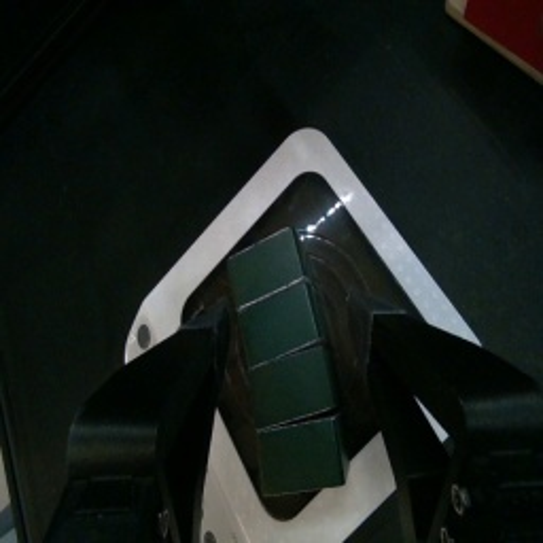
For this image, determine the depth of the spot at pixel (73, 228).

about 30.5 centimetres

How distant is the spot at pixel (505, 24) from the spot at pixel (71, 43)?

about 40.9 centimetres

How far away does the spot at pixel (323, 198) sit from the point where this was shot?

about 21.4 centimetres

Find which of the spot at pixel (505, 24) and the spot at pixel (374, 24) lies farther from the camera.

the spot at pixel (374, 24)

